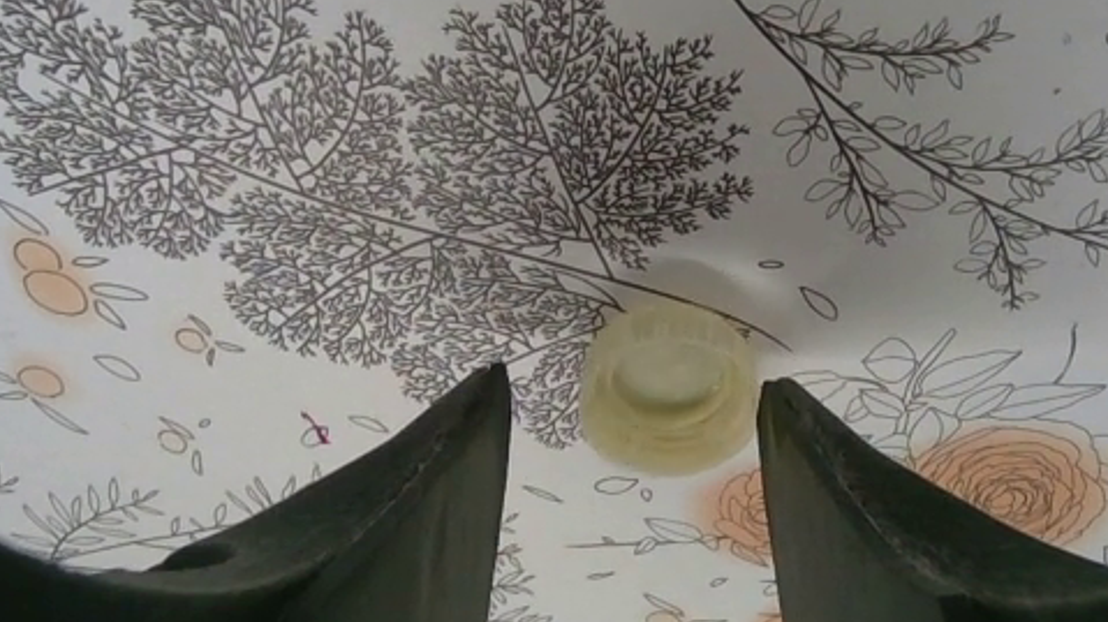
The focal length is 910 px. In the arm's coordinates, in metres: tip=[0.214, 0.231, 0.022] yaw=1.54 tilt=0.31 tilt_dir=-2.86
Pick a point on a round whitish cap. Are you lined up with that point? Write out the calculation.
Round whitish cap: pixel (671, 371)
Going straight down, the gripper lands at: (637, 362)
Gap right in the image ≈ 0.006 m
Gap up in the image ≈ -0.002 m
Image right, in the arm's axes = (cos(yaw), sin(yaw)) = (cos(1.54), sin(1.54)) = (0.031, 1.000)
Image up, in the arm's axes = (-sin(yaw), cos(yaw)) = (-1.000, 0.031)
Move = gap right · image right + gap up · image up = 0.006 · (0.031, 1.000) + (-0.002) · (-1.000, 0.031) = (0.002, 0.006) m
Goal = tip + move = (0.214, 0.231) + (0.002, 0.006) = (0.216, 0.237) m
Distance to move = √(0.002² + 0.006²) = 0.006 m
Lined up (within 0.02 m)? 0.006 < 0.02, so yes
